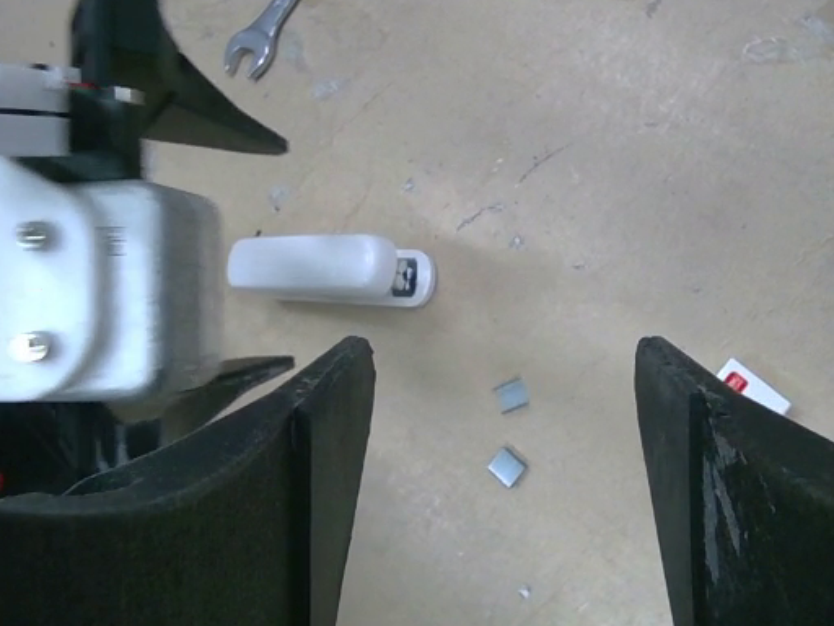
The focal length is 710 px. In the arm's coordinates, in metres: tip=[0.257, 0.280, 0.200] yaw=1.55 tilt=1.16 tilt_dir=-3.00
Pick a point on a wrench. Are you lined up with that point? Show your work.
Wrench: at (256, 38)
Where the gripper would land if lowered straight down: (650, 401)
Gap right in the picture: about -0.226 m
Gap up in the picture: about 0.222 m
Picture right, in the arm's axes = (cos(yaw), sin(yaw)) = (cos(1.55), sin(1.55)) = (0.021, 1.000)
Picture up, in the arm's axes = (-sin(yaw), cos(yaw)) = (-1.000, 0.021)
Move = gap right * picture right + gap up * picture up = -0.226 * (0.021, 1.000) + 0.222 * (-1.000, 0.021) = (-0.227, -0.221) m
New position = tip + move = (0.257, 0.280) + (-0.227, -0.221) = (0.030, 0.059) m
Length of the move = sqrt((-0.227)^2 + (-0.221)^2) = 0.317 m
Lined up (within 0.02 m)? 0.317 >= 0.02, so no
